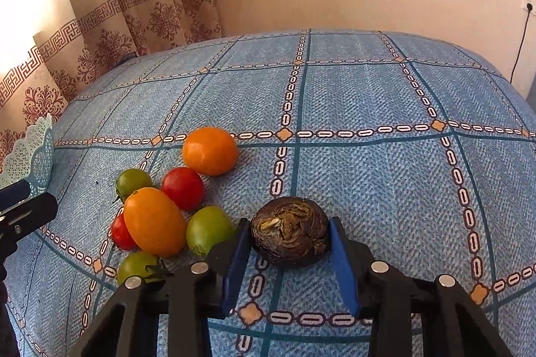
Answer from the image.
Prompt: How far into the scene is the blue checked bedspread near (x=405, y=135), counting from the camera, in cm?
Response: 16.1 centimetres

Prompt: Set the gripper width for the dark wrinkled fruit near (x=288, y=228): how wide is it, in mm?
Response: 37 millimetres

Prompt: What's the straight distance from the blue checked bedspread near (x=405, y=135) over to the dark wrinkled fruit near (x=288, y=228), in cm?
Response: 11.8 centimetres

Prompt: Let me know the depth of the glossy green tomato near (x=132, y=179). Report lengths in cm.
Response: 14.0 centimetres

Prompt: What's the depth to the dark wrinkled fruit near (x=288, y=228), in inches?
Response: 4.1 inches

